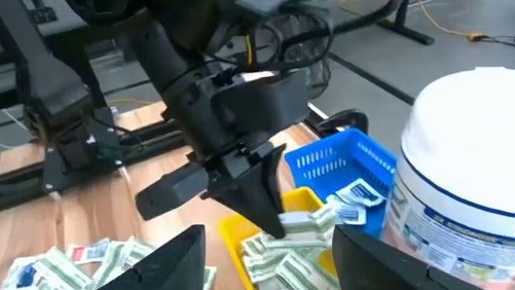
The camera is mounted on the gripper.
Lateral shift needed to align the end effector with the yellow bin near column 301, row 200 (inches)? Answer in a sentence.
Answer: To line the gripper up with the yellow bin near column 301, row 200, it needs to move 2.2 in to the right.
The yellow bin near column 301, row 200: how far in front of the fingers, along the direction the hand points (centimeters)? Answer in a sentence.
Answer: Only counting the approach direction, the yellow bin near column 301, row 200 is forward of the fingertip plane by 25.5 cm.
